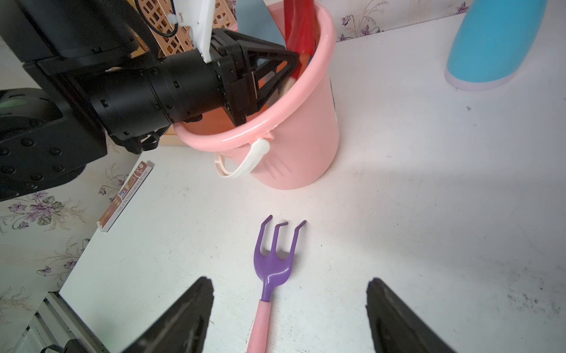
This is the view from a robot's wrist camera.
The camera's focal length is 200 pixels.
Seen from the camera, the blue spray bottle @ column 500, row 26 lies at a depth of twenty-four centimetres.
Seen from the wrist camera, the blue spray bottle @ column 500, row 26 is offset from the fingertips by twenty-six centimetres right.
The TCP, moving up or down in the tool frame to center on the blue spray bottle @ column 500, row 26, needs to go thirteen centimetres up.
